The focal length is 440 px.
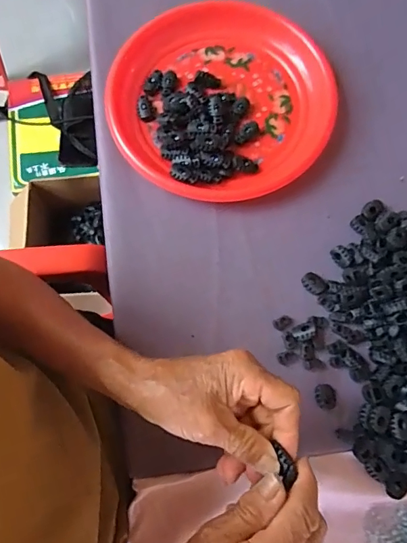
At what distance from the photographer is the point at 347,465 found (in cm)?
38.5

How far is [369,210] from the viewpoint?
0.43 meters

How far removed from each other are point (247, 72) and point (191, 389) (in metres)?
0.36

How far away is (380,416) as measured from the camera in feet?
1.24

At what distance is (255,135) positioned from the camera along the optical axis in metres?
0.46

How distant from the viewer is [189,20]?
483mm

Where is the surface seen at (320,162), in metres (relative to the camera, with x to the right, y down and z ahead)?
(0.116, -0.109, 0.452)

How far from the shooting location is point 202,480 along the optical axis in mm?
374

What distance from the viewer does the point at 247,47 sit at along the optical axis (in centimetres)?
49.1

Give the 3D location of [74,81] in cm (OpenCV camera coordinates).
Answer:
(-29.1, -42.2, 97.1)

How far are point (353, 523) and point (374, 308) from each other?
18.3 centimetres

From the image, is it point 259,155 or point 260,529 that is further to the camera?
point 259,155

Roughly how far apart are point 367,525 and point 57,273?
366 mm

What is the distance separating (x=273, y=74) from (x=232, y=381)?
35.3 centimetres

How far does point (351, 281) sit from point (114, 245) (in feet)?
0.75

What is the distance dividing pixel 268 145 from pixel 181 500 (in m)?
0.35

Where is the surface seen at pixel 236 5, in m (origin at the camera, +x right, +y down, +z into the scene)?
(0.034, -0.287, 0.482)

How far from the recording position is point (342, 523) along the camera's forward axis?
0.38 metres

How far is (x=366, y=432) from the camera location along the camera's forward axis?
38.1 cm
